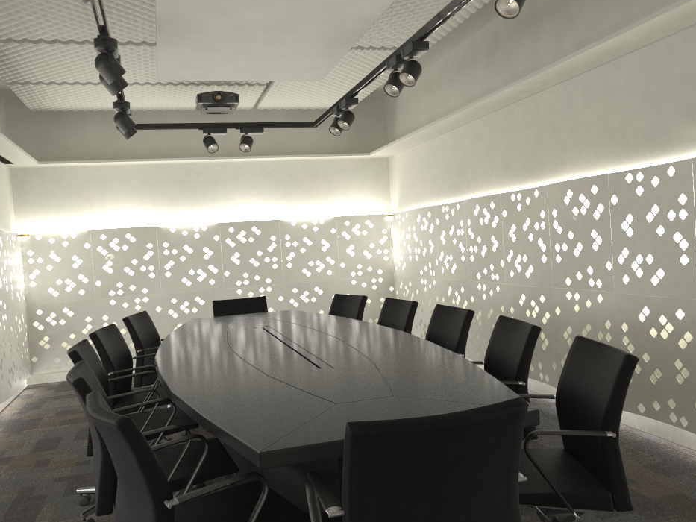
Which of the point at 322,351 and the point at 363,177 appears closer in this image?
the point at 322,351

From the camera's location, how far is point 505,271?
15.6 ft

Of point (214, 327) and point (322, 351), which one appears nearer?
point (322, 351)

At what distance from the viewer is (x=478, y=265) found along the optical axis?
5.17m

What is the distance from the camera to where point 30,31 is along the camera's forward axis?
13.0 feet

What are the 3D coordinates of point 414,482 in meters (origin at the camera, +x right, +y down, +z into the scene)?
(0.14, 0.47, 1.40)

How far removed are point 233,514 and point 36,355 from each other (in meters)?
4.97

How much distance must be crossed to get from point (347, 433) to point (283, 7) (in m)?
2.09

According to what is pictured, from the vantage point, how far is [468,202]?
5202 mm

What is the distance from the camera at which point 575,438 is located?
2145mm

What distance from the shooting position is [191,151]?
6603 millimetres

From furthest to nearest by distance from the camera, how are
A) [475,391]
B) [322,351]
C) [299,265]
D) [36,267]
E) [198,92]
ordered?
[299,265], [36,267], [198,92], [322,351], [475,391]

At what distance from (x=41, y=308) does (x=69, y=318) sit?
25 centimetres

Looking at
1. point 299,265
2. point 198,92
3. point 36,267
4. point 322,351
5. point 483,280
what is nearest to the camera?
point 322,351

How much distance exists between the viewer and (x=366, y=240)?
695 cm

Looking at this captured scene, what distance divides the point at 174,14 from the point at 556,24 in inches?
94.2

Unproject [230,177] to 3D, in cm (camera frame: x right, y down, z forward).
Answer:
(-118, -84, 671)

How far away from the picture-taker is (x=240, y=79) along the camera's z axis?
401 cm

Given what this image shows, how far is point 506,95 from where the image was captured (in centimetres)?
431

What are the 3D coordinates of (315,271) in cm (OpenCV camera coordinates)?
(-33, 11, 680)

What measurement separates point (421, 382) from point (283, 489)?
1.95ft

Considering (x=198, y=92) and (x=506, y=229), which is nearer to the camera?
(x=506, y=229)

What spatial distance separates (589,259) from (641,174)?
0.60 m
